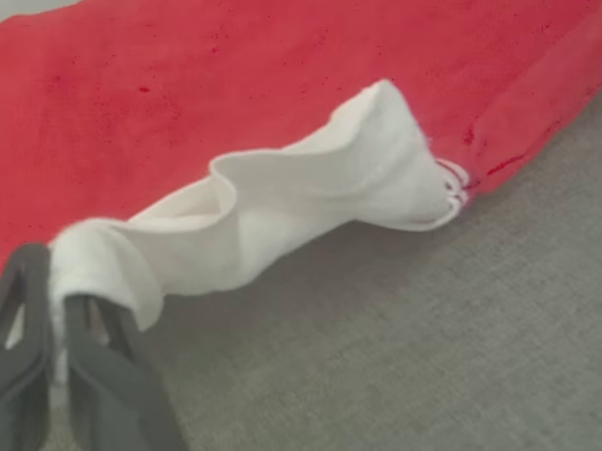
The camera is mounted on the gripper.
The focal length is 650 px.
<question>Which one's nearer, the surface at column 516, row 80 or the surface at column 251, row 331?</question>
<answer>The surface at column 251, row 331.</answer>
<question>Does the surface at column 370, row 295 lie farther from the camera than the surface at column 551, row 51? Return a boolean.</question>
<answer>False</answer>
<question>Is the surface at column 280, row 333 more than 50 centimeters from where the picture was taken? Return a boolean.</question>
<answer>False</answer>
